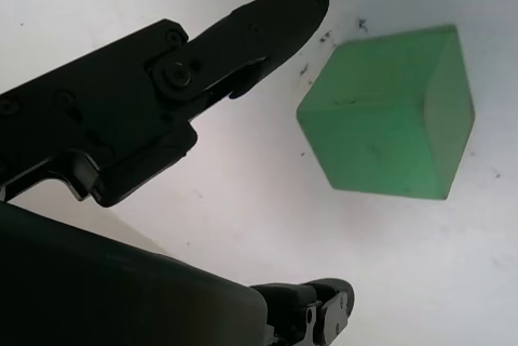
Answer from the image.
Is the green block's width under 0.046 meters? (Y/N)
N
